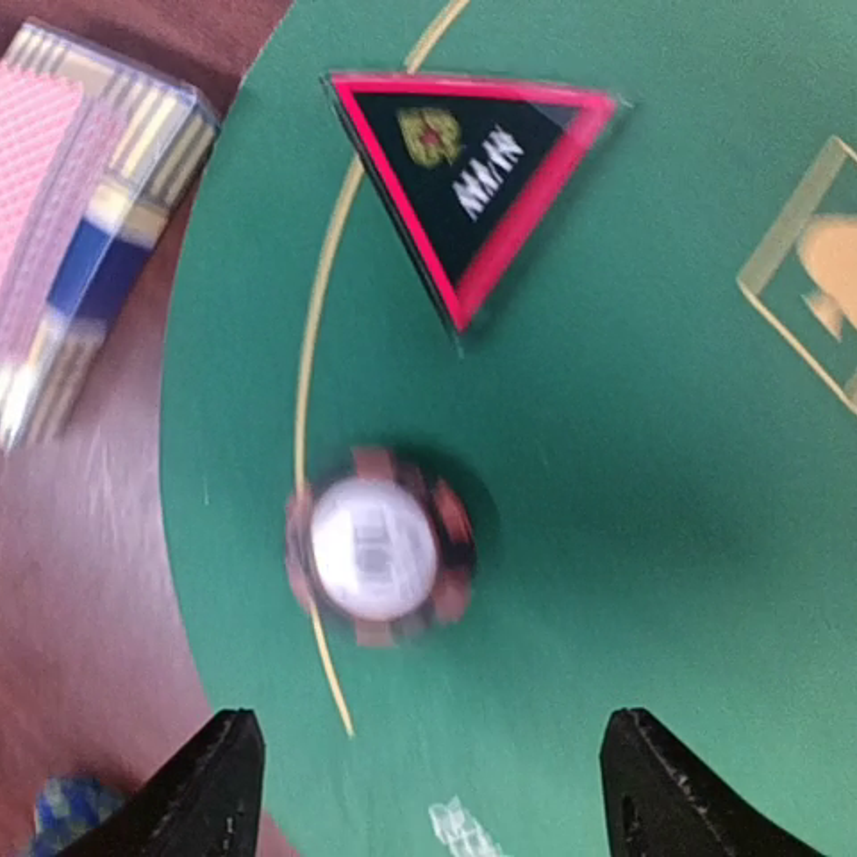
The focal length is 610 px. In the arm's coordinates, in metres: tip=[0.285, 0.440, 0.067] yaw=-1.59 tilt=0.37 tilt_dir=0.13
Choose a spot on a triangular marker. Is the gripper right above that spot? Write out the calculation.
Triangular marker: pixel (468, 156)
Spot straight below the gripper: (442, 647)
Error right in the image ~ 0.007 m
Error up in the image ~ 0.108 m
Image right, in the arm's axes = (cos(yaw), sin(yaw)) = (cos(-1.59), sin(-1.59)) = (-0.019, -1.000)
Image up, in the arm's axes = (-sin(yaw), cos(yaw)) = (1.000, -0.019)
Move = error right * image right + error up * image up = 0.007 * (-0.019, -1.000) + 0.108 * (1.000, -0.019) = (0.108, -0.009) m
New position = tip + move = (0.285, 0.440) + (0.108, -0.009) = (0.393, 0.431) m
Length of the move = sqrt(0.108**2 + (-0.009)**2) = 0.108 m
Lined up (within 0.02 m)? 0.108 >= 0.02, so no
